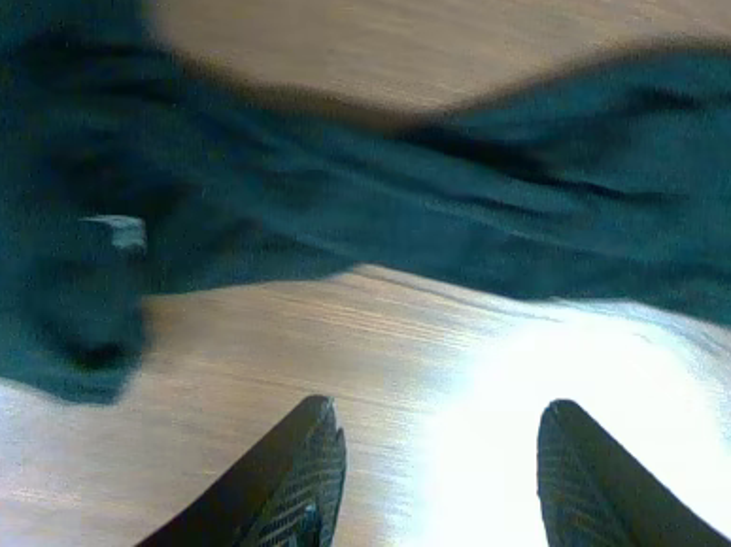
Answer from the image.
Right now, the garment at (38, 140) is 29 centimetres from the gripper tips.
